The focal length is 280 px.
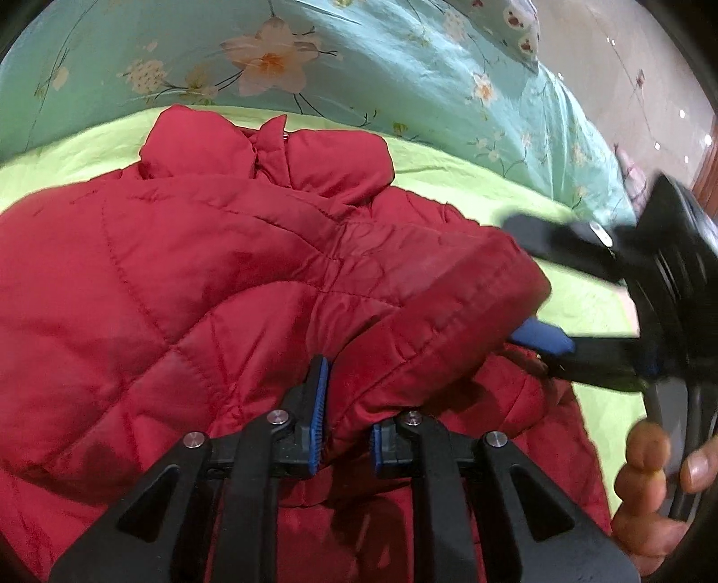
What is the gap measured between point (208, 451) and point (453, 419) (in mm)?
106

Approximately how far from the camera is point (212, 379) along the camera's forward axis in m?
0.12

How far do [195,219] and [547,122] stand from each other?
673 mm

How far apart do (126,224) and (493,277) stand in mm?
187

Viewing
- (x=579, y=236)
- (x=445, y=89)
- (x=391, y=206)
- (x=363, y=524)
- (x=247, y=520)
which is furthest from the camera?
(x=445, y=89)

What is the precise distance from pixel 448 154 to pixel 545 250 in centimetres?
38.5

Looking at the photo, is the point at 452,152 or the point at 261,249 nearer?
the point at 261,249

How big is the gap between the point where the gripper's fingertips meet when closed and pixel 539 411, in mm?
132

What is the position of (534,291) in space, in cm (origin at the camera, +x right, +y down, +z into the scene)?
(5.4, -0.1, 6.6)

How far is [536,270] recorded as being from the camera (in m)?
0.07

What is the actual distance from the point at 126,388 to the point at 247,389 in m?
0.07

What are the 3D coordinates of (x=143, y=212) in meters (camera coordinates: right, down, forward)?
(-0.127, -0.051, 0.134)

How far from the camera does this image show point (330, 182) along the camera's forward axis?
22.6 cm

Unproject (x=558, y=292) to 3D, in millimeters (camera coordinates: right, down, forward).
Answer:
(295, -2, 303)

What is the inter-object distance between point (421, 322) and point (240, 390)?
91mm

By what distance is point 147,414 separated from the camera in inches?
3.81

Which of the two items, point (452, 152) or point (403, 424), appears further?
point (452, 152)

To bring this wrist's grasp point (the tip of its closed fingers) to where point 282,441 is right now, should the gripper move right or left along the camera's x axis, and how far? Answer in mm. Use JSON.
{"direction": "left", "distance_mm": 18}

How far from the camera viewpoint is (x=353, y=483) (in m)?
0.10

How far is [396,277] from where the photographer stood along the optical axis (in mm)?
130

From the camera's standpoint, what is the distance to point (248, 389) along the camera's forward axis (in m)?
0.12

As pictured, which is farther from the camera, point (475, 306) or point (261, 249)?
point (261, 249)

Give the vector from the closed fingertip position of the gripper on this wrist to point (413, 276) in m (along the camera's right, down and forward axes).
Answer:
(0.033, -0.043, 0.000)

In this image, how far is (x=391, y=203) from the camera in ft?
0.82

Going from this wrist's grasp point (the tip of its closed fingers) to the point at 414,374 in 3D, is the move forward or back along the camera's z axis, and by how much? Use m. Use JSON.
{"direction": "back", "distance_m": 0.054}

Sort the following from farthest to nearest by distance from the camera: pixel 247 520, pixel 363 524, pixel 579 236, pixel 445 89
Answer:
pixel 445 89 > pixel 363 524 > pixel 579 236 > pixel 247 520

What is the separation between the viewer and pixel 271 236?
139 mm
